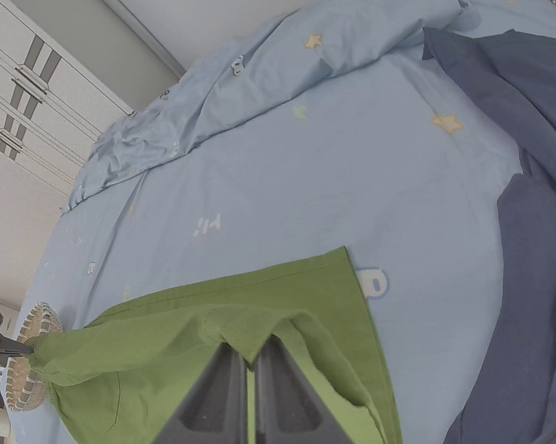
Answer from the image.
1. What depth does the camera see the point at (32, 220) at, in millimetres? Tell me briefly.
The point at (32, 220) is at a depth of 1720 millimetres.
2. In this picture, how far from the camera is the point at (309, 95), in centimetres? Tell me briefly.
The point at (309, 95) sits 39.3 centimetres from the camera.
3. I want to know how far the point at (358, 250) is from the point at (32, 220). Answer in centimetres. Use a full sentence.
The direct distance between the point at (358, 250) and the point at (32, 220) works out to 294.0 centimetres.
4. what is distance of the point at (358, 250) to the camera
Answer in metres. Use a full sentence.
Looking through the camera, the point at (358, 250) is about 0.229 metres away.
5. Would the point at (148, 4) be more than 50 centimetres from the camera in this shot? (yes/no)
yes
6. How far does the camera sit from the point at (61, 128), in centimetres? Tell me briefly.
The point at (61, 128) is at a depth of 110.9 centimetres.
